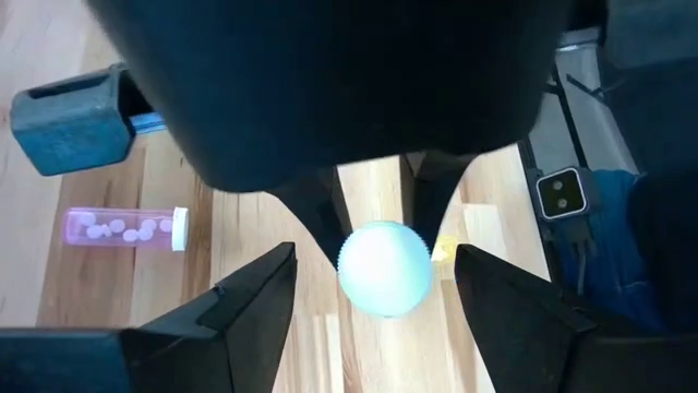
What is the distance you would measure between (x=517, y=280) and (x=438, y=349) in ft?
0.753

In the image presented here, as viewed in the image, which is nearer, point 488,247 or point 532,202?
point 488,247

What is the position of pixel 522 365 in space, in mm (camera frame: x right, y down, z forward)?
(36, 35, 74)

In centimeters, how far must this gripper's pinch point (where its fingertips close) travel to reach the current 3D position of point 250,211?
16.9

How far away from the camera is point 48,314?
0.195 meters

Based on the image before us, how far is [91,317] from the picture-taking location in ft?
0.663

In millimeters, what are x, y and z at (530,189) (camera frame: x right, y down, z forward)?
(192, -11, 376)

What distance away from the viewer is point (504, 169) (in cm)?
37.3

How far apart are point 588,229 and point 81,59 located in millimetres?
441

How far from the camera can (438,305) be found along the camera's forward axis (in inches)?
11.62

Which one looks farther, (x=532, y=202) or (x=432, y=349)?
(x=532, y=202)

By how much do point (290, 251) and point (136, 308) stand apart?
0.169m

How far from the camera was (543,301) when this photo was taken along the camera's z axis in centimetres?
7.0

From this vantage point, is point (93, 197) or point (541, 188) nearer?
point (93, 197)

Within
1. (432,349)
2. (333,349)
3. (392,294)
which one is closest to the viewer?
(392,294)

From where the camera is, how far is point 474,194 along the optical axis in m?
0.346

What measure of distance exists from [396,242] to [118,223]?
0.198 meters

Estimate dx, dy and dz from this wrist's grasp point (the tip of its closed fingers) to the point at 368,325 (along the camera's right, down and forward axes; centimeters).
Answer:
(0.2, 7.6, 15.6)

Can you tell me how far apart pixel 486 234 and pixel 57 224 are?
332 millimetres

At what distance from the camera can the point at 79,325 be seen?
19.9 centimetres

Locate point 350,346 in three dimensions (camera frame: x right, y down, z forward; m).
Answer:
(-0.001, 0.107, 0.256)

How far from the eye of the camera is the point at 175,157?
247mm

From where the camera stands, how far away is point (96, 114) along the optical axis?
0.276 feet

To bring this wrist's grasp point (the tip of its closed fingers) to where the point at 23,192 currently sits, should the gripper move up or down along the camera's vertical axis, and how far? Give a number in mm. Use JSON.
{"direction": "up", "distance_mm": 23}

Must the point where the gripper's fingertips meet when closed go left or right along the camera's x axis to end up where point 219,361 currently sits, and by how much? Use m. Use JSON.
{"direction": "left", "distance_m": 0.030}

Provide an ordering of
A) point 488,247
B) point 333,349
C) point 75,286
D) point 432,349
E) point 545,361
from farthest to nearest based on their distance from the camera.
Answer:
point 488,247 > point 432,349 > point 333,349 > point 75,286 > point 545,361

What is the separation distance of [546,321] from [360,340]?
21.2cm
